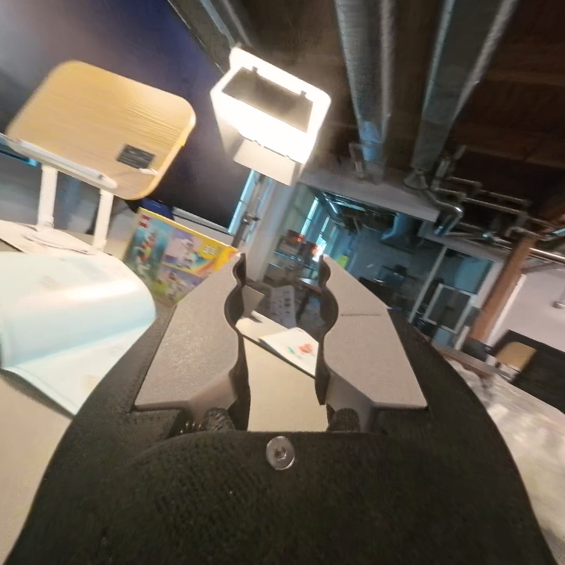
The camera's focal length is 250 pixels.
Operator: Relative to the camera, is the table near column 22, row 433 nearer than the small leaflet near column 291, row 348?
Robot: Yes
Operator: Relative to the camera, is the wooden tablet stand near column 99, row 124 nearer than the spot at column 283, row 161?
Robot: Yes
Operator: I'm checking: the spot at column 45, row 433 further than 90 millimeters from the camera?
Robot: Yes
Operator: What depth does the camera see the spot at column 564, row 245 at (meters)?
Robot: Roughly 3.775 meters
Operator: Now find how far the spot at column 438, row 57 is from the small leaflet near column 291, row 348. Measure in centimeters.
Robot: Roughly 279.9 centimeters
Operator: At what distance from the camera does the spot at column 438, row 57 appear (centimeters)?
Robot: Roughly 202.7 centimeters
